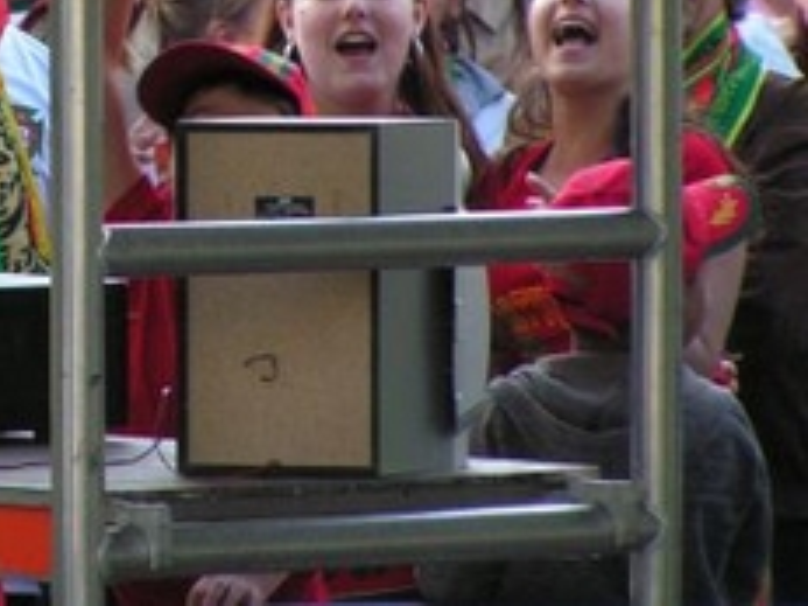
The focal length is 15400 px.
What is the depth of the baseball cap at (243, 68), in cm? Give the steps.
Edges: (136, 91), (300, 71)
Actual size: about 17.0 cm
Size in pixels = sqrt((300 - 136)^2 + (91 - 71)^2) = 165 px
Distance = focal length * actual size / size in pixels = 15400 * 17.0 / 165 = 1586.7 cm
